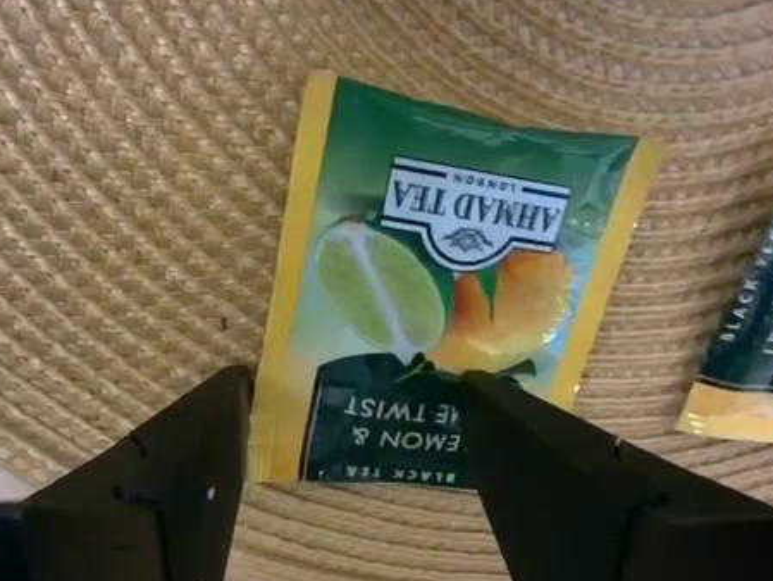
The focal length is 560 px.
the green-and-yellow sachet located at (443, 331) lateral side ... Right.
